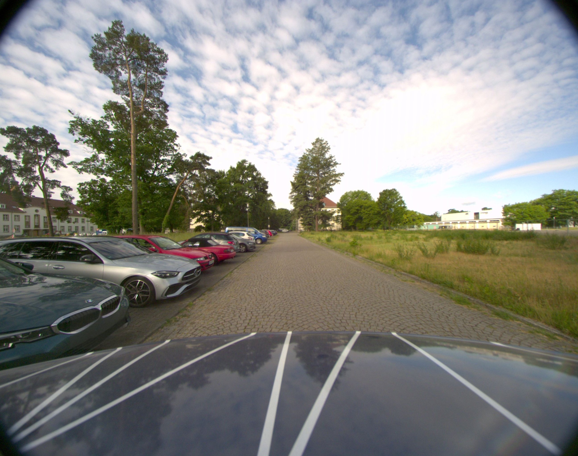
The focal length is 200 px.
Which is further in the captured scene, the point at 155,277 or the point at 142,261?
the point at 142,261

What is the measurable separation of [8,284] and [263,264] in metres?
7.49

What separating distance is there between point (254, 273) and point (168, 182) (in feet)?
146

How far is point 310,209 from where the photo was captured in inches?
2564

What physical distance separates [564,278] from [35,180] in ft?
209

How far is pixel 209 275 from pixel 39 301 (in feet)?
17.9

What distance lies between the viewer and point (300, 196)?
63.6 m

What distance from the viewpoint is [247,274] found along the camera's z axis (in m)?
7.88

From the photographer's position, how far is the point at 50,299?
254cm

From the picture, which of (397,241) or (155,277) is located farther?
(397,241)

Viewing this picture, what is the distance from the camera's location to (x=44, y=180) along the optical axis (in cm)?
3829

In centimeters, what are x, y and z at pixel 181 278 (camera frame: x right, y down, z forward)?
(-246, 109, 460)

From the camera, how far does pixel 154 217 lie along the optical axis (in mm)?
43789

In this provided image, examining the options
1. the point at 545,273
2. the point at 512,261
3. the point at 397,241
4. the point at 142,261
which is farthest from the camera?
the point at 397,241

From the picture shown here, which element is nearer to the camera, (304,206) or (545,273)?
(545,273)

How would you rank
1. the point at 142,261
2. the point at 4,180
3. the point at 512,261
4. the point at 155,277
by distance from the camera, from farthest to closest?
the point at 4,180 → the point at 512,261 → the point at 142,261 → the point at 155,277

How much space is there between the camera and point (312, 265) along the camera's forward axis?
29.1 ft

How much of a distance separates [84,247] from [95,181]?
76.5 meters

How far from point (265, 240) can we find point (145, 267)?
17.9 meters

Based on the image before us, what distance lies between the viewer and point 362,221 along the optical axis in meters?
71.4

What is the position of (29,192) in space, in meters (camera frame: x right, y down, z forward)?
(-48.53, -7.09, 37.78)

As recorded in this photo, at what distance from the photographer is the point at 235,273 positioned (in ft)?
27.4

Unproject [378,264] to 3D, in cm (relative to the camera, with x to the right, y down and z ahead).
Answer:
(384, 148, 882)
